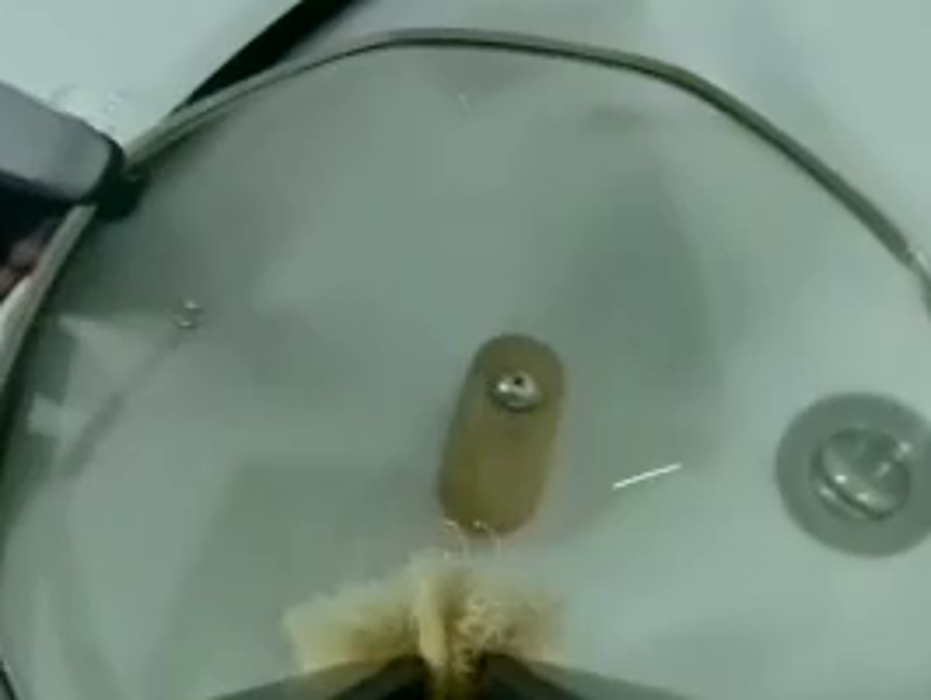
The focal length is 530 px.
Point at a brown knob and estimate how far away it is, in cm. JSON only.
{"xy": [509, 428], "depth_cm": 19.5}
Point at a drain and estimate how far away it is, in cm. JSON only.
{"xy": [866, 467], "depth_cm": 15.3}
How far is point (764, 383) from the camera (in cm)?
17.6
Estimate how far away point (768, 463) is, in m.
0.166
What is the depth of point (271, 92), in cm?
20.4
